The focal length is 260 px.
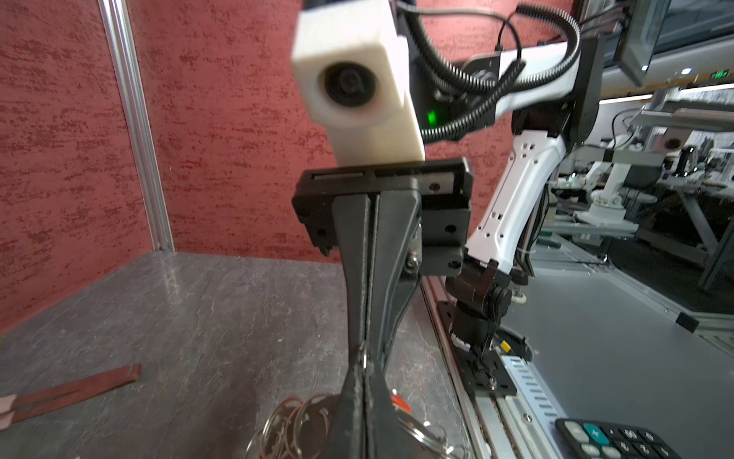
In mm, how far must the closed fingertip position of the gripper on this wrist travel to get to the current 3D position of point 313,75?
98

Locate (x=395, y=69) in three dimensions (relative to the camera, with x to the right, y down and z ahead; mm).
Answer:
(10, -46, 81)

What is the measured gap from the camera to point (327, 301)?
0.536 metres

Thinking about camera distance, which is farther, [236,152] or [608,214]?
[608,214]

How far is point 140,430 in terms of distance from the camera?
297mm

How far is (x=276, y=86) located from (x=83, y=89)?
14.97 inches

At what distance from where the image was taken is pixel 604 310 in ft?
1.853

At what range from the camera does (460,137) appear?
0.743 ft

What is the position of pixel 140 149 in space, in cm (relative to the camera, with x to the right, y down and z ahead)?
(-56.5, -18.5, 65.2)

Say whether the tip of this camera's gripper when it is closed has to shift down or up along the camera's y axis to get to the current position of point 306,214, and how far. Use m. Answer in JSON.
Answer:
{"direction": "up", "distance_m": 0.058}

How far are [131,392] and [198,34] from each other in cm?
67.2

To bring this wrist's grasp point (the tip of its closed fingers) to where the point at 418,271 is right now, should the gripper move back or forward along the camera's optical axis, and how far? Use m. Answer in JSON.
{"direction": "forward", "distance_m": 0.059}

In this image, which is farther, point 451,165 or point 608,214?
point 608,214

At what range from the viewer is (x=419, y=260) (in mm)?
152

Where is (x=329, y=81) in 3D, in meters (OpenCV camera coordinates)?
(-0.012, -0.046, 0.086)

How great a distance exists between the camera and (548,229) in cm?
103.7

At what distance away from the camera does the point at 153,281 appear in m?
0.562

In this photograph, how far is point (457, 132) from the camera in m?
0.206

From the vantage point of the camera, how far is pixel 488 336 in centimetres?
40.7

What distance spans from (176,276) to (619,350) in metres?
0.892

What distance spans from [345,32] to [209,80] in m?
0.715

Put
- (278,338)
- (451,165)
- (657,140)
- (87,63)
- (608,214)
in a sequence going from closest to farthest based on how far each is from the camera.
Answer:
(451,165), (278,338), (87,63), (657,140), (608,214)

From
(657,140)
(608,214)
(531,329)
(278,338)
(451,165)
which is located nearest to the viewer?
(451,165)

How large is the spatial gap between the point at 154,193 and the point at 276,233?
0.331 m

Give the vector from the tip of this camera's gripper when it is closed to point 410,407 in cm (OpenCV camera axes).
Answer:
(6.2, 17.0, 24.6)

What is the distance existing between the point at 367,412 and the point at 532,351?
49.2cm
